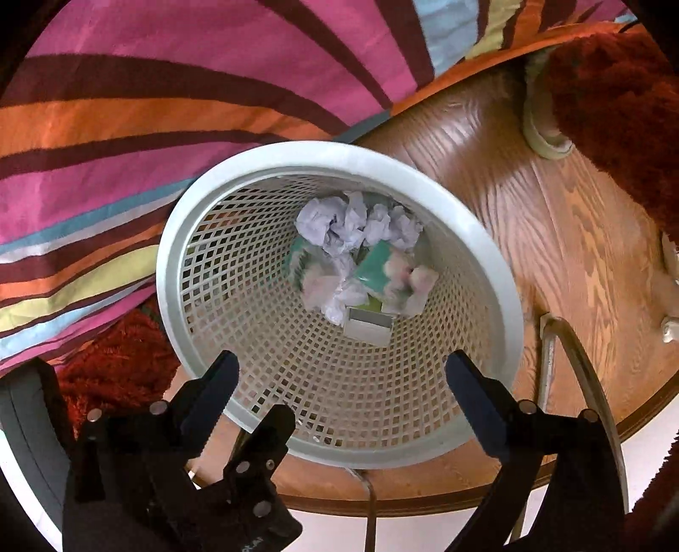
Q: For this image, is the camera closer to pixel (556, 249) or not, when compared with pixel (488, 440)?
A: no
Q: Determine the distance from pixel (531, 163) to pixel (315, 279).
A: around 31.6 cm
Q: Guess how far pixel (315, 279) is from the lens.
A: around 27.3 cm
